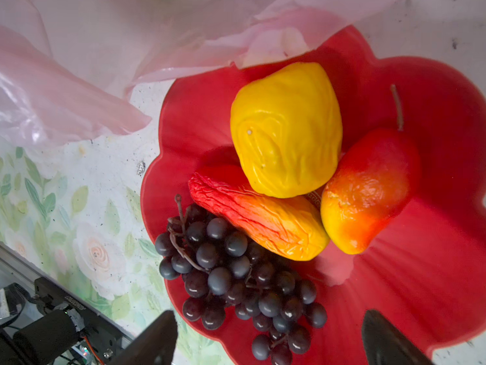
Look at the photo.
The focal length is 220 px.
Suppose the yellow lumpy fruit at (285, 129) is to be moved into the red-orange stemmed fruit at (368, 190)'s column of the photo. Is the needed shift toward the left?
No
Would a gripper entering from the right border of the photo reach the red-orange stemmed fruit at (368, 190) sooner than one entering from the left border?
Yes
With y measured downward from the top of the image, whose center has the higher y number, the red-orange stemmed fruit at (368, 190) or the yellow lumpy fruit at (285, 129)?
The red-orange stemmed fruit
